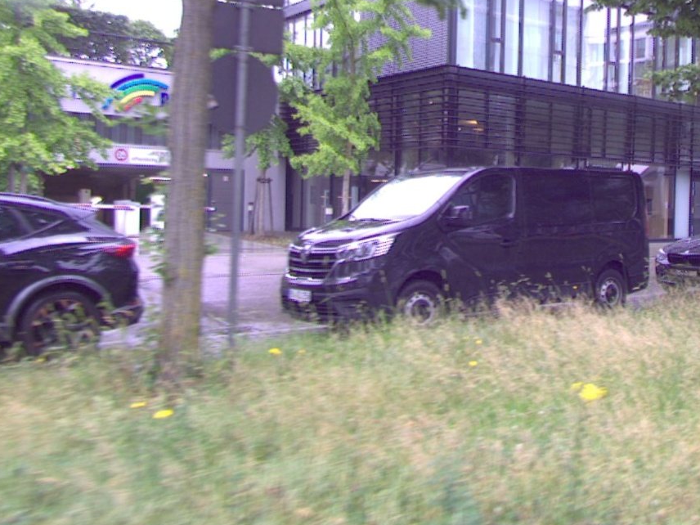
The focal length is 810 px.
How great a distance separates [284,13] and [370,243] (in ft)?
9.63

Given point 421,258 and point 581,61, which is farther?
point 581,61

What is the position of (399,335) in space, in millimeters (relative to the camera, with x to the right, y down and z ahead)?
(422, 575, 6744)

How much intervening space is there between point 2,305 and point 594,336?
197 inches

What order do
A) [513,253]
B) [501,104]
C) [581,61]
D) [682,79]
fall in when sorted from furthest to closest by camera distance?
[501,104], [581,61], [513,253], [682,79]

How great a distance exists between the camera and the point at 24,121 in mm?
18955

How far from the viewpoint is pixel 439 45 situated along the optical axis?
23.2 meters

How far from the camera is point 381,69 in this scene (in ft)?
85.4

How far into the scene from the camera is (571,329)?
732cm

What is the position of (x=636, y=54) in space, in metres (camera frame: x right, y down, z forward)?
(11.39, -7.99, 30.67)

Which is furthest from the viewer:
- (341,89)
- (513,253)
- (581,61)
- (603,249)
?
(581,61)

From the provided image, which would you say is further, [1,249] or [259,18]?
[1,249]

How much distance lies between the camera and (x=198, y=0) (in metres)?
5.53

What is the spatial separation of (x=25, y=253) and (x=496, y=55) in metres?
18.8

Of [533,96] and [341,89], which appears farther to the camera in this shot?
[533,96]

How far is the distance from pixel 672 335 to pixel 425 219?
3060 millimetres

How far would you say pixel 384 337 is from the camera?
23.0 feet

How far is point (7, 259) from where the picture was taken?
24.8 feet

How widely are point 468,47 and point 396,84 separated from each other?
9.42 feet

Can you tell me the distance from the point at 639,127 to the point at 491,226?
1880cm

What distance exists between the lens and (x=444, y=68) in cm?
2283

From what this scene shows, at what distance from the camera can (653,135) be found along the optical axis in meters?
26.2

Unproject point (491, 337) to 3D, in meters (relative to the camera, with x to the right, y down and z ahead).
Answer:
(1.28, 0.65, 7.24)
